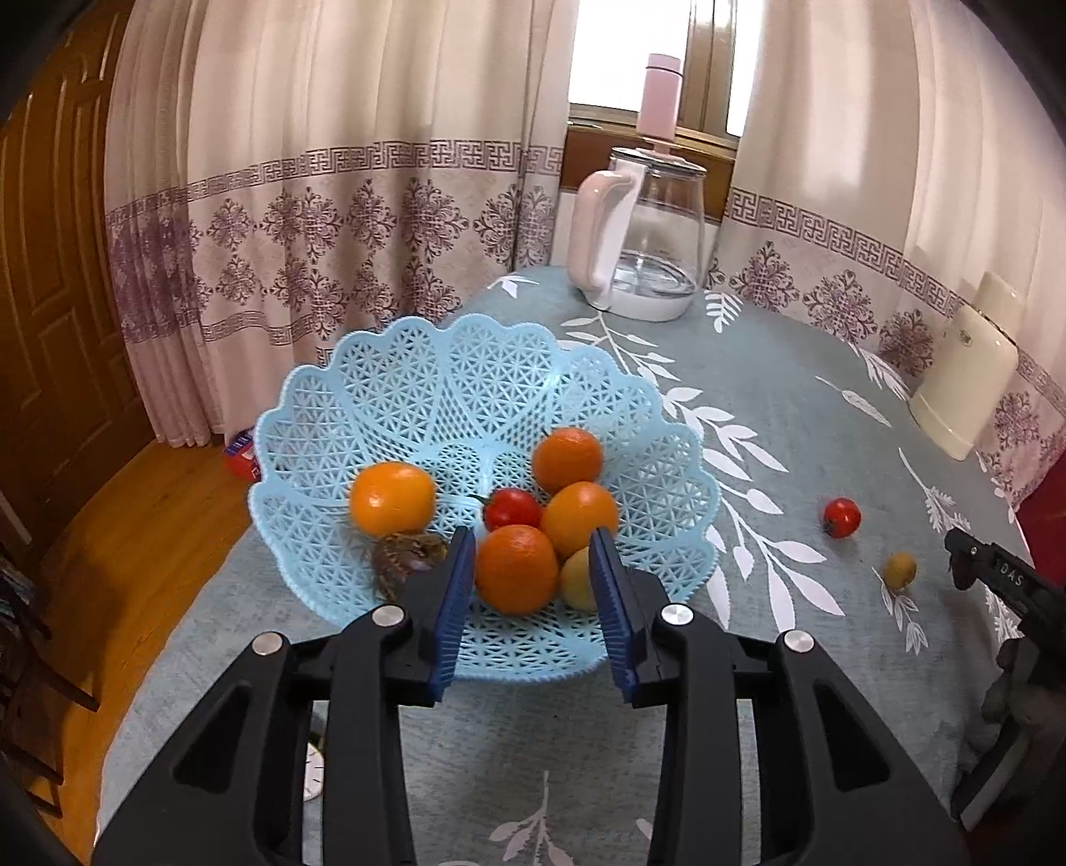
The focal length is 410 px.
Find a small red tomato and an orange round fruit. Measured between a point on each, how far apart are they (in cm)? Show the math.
Small red tomato: pixel (512, 508), depth: about 18.6 cm
Orange round fruit: pixel (517, 568), depth: about 15.6 cm
Difference across the image: about 1.9 cm
Depth difference = 18.6 - 15.6 = 3.0 cm
Straight-line distance = sqrt(difference across the image^2 + depth difference^2) = sqrt(1.9^2 + 3.0^2) = 3.6 cm
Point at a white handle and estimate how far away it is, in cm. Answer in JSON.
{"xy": [601, 226], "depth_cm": 36.9}
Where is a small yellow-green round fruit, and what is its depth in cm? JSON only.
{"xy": [577, 577], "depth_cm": 15.8}
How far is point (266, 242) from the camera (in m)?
0.708
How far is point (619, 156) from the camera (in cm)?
35.5
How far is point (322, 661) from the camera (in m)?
0.066
